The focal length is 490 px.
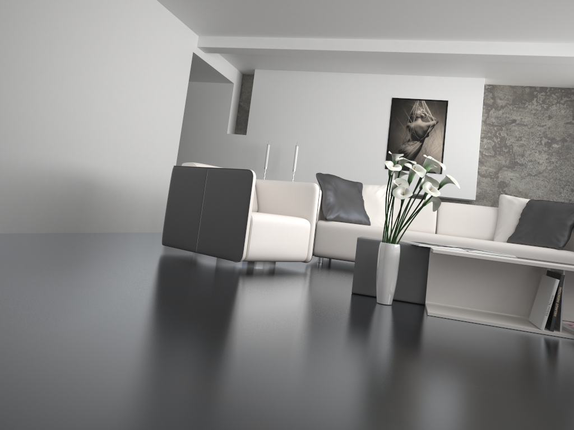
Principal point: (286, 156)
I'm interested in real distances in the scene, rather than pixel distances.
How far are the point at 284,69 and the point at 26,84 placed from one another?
4.13 metres

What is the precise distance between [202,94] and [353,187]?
147 inches

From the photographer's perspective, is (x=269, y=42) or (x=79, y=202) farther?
(x=269, y=42)

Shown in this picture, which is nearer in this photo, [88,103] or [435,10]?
[88,103]

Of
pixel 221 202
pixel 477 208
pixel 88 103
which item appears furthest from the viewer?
pixel 477 208

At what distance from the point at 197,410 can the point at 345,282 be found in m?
2.38

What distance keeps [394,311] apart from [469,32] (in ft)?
12.2

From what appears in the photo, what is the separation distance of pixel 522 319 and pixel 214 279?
5.21ft

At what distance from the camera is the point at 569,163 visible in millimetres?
6402

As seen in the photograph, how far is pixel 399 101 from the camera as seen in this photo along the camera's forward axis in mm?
6819

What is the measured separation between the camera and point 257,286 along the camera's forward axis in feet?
8.57

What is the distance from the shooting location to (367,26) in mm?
5330

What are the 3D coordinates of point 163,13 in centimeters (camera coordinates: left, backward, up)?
(137, -548, 159)

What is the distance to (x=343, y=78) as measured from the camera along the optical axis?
709 cm

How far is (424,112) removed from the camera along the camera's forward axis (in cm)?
671

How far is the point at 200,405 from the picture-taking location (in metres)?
0.98

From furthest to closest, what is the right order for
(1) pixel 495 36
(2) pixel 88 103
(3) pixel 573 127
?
1. (3) pixel 573 127
2. (1) pixel 495 36
3. (2) pixel 88 103

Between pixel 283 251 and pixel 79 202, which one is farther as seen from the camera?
pixel 79 202

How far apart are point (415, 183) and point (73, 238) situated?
4.35m

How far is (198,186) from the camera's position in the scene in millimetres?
3573

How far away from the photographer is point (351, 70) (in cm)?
693

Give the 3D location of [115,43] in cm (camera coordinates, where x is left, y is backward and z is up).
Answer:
(164, -471, 108)

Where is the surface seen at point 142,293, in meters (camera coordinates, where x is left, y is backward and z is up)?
(0.60, -2.04, -0.57)
